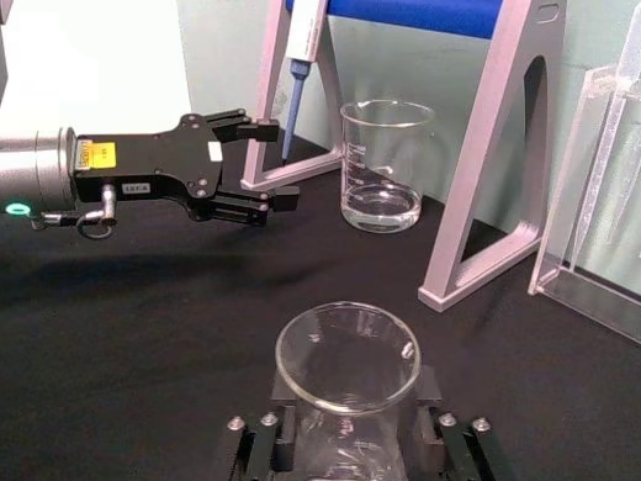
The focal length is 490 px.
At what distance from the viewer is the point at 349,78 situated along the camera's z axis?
2.040 ft

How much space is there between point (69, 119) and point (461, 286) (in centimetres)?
87.3

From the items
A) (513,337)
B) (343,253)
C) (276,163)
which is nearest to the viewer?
(513,337)

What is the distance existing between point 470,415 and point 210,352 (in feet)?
0.602

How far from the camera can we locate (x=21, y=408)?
1.029 feet

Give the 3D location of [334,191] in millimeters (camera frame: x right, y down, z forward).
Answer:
(17, -59, 585)

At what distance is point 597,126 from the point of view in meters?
0.346

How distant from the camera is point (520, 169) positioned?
0.467 metres

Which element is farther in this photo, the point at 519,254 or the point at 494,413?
the point at 519,254

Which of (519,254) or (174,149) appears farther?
(519,254)

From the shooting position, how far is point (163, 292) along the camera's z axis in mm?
415

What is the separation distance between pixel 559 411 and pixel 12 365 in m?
0.371

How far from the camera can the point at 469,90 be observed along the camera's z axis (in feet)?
1.594

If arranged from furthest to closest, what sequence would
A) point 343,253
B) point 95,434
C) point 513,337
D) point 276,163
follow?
point 276,163 > point 343,253 > point 513,337 > point 95,434

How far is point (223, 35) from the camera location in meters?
0.855

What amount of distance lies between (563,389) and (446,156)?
0.291m

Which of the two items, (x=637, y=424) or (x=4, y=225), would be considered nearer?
(x=637, y=424)

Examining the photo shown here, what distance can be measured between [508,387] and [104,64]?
93.9 centimetres

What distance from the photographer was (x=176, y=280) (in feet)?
1.411

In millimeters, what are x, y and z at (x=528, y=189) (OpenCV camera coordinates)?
(192, -47, 441)

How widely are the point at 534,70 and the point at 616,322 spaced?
20.4 cm

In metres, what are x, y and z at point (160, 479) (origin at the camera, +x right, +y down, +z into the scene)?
(-0.088, 0.132, 0.272)

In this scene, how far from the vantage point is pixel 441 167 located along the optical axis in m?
0.549
